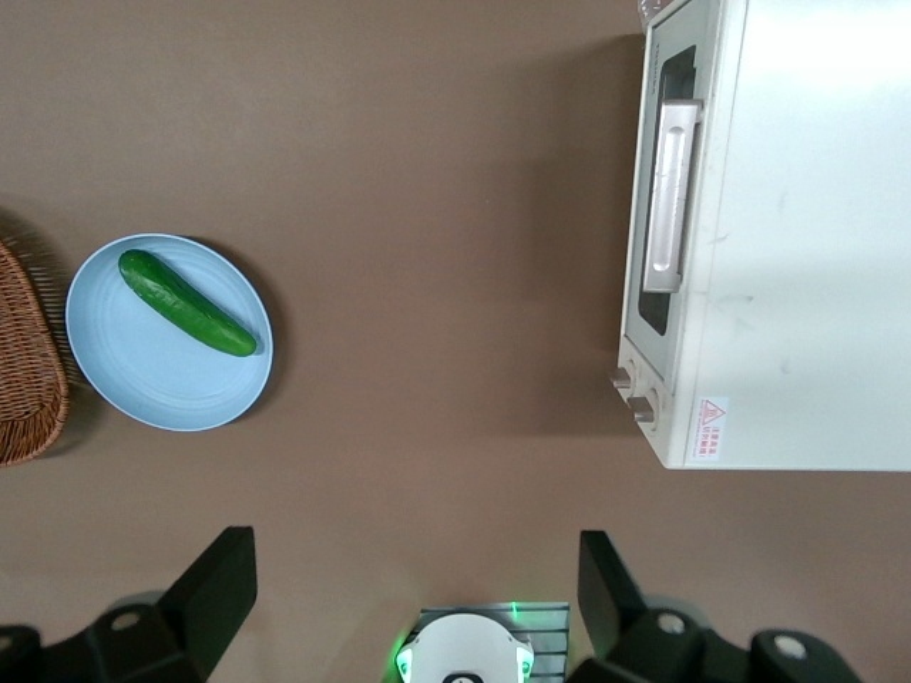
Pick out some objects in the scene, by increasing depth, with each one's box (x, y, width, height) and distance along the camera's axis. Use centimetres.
white toaster oven: [614, 0, 297, 471], 39.5 cm
green cucumber: [118, 249, 138, 108], 56.9 cm
light blue plate: [65, 235, 208, 196], 63.2 cm
brown wicker basket: [0, 242, 68, 225], 63.2 cm

